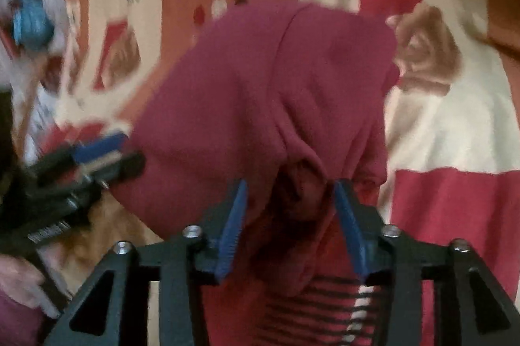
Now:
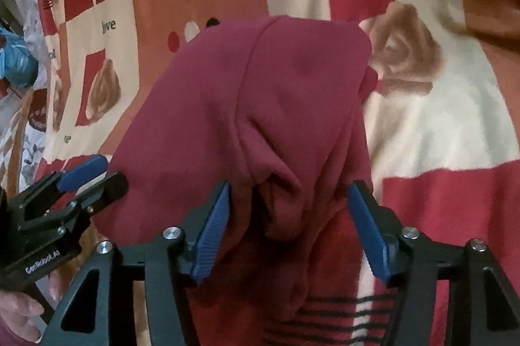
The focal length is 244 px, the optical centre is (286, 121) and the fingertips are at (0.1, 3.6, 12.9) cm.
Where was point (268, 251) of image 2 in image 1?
[284, 229]
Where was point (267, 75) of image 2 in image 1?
[299, 60]
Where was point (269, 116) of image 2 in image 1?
[297, 102]
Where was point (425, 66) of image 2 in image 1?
[445, 69]
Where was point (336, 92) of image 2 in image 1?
[363, 84]
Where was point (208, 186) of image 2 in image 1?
[232, 168]
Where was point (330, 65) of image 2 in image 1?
[359, 58]
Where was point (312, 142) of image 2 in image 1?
[336, 130]
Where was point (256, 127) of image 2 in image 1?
[284, 112]
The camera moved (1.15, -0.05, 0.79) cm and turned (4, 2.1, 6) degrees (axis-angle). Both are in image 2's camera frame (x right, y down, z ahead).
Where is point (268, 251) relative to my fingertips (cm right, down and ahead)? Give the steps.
Match in image 1: (284, 229)
Lens distortion: too large to triangulate
Depth by eye ≈ 14.5 cm
Right of the camera ≈ -1.2 cm
Down from the camera ≈ 8.6 cm
Offset = (right, down, depth) − fingertips = (-1.2, 8.6, 14.5) − (0.1, 3.6, 12.9) = (-1.3, 5.0, 1.6) cm
If I closed now, would that point be between the fingertips? no
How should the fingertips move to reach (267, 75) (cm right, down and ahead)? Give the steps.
Match in image 1: (299, 60)
Lens distortion: too large to triangulate
Depth by eye ≈ 16.4 cm
Right of the camera = (x − centre x) × depth ÷ focal length = (267 − 286) × 16.4 ÷ 244 = -1.3 cm
Down from the camera = (y − centre y) × depth ÷ focal length = (75 − 121) × 16.4 ÷ 244 = -3.1 cm
Offset = (right, down, depth) − fingertips = (-1.3, -3.1, 16.4) − (0.1, 3.6, 12.9) = (-1.4, -6.7, 3.5) cm
If I closed now, would that point be between the fingertips? no
